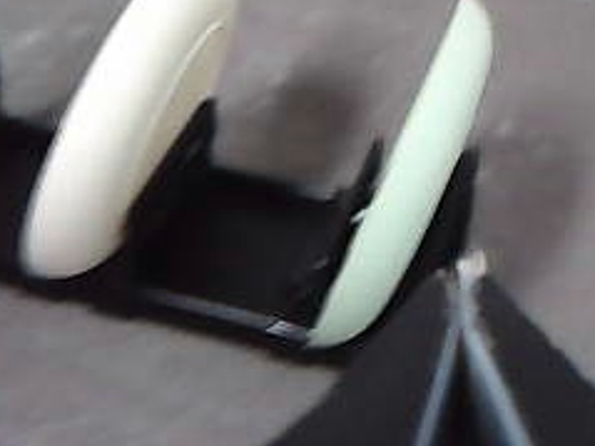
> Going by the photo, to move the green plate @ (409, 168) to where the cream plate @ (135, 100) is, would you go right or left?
left
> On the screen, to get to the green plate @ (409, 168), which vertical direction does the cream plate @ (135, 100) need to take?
down
